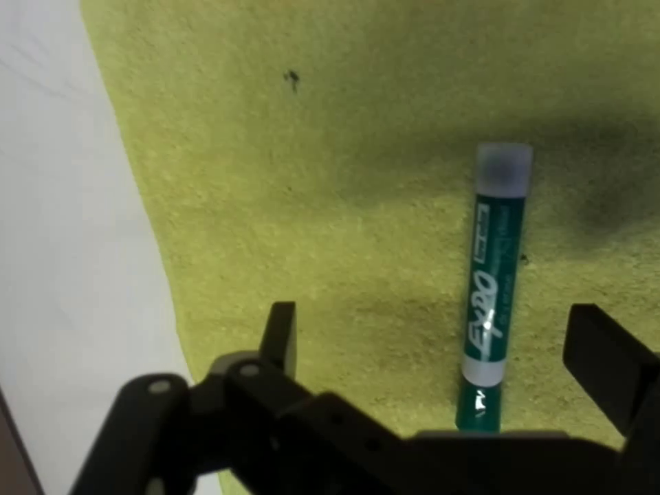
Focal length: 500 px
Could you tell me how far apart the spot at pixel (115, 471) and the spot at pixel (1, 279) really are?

Around 209 millimetres.

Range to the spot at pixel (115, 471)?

Around 84 millimetres.

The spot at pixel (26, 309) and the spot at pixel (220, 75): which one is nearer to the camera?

The spot at pixel (220, 75).

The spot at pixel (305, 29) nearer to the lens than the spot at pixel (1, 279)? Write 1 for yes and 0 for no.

1

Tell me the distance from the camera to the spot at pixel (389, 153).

Around 193 millimetres.

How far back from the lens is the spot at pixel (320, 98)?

Around 192 millimetres.

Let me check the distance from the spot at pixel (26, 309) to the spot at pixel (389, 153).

Around 195 millimetres.

